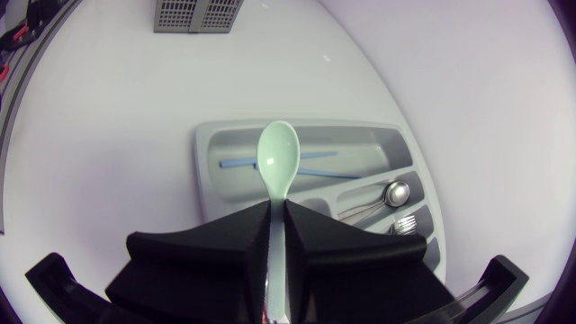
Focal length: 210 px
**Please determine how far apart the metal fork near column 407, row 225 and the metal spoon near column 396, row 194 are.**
2.4 in

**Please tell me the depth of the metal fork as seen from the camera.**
11.5 in

